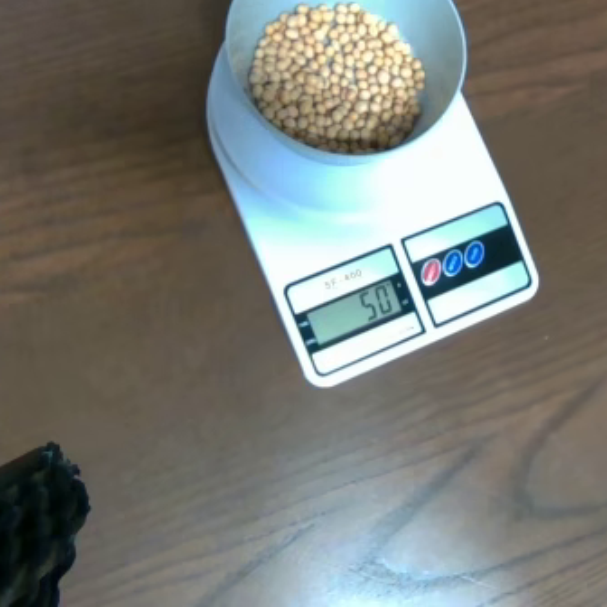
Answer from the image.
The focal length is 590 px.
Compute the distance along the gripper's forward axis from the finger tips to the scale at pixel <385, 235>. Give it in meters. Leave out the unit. 0.246
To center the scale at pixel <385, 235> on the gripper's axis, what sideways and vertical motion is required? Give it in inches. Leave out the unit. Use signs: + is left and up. [-0.5, -2.1]
